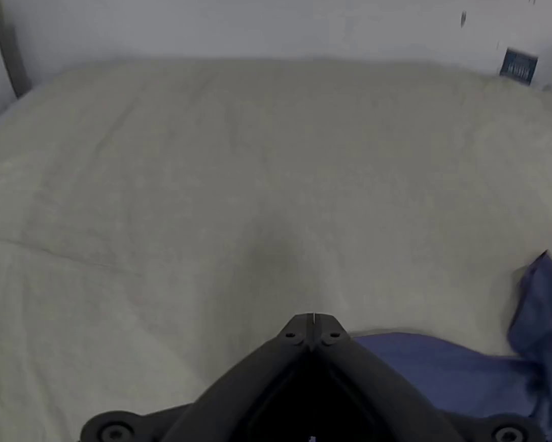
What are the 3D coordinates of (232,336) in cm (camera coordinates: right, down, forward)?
(-4.0, 10.1, 24.1)

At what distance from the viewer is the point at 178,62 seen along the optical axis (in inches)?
28.05

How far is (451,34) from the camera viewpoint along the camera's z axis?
2.175 ft

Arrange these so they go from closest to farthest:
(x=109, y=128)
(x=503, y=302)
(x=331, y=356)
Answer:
(x=331, y=356)
(x=503, y=302)
(x=109, y=128)

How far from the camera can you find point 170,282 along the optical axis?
0.898 ft

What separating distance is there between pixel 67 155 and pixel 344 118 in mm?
496

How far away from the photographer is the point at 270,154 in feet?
1.32

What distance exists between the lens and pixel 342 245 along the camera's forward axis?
0.30 m

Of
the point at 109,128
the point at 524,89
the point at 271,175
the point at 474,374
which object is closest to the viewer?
the point at 474,374

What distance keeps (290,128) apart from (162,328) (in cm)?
34.9

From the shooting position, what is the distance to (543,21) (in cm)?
53.0

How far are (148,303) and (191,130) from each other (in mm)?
295

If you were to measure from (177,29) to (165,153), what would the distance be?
1.904ft

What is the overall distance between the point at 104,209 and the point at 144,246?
0.09m

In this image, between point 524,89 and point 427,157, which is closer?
point 427,157

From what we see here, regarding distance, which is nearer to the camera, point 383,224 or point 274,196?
point 383,224

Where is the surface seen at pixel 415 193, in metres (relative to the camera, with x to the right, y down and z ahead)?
(0.183, -0.034, 0.347)

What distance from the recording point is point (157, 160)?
39.8 cm

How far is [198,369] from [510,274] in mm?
344

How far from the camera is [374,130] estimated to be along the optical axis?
0.45m

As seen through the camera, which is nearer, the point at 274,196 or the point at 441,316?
the point at 441,316

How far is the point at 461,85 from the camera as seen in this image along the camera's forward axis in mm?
605

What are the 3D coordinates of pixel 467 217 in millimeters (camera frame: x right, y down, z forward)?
(244, 1, 315)
